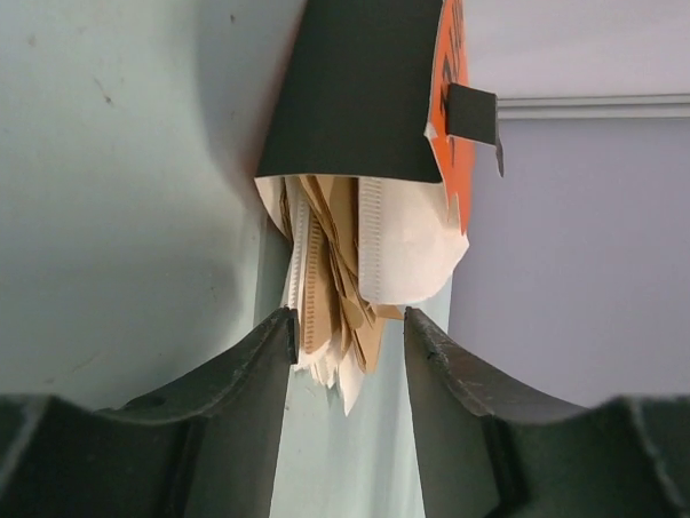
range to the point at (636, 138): 67.3 centimeters.
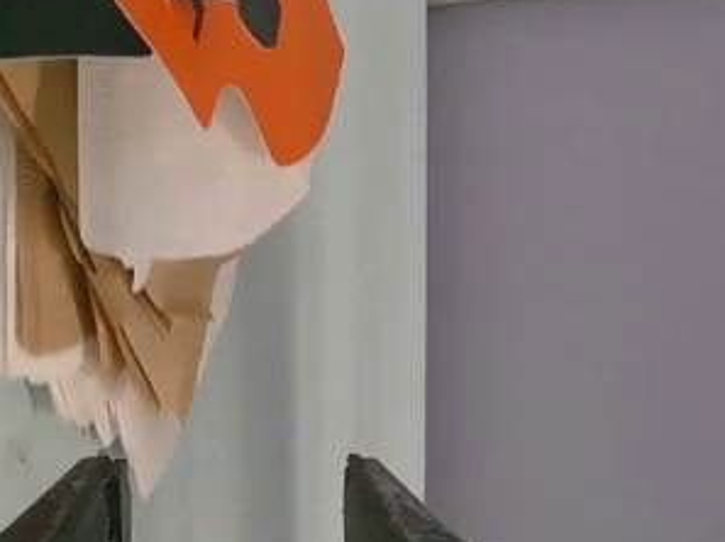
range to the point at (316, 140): 30.2 centimeters.
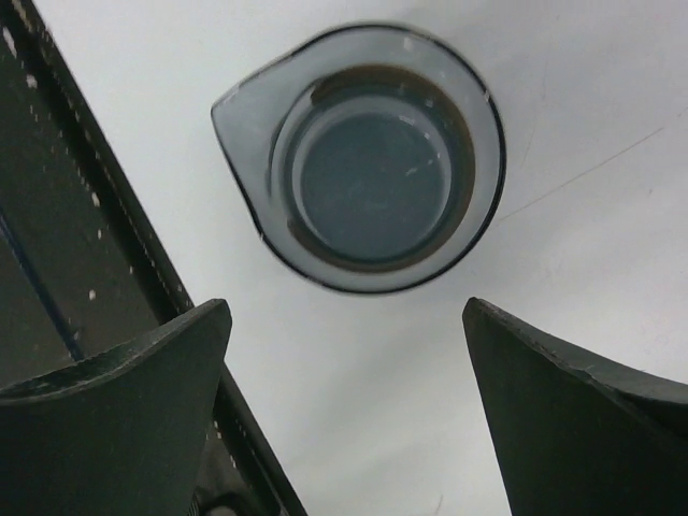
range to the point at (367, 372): 25.4 centimeters.
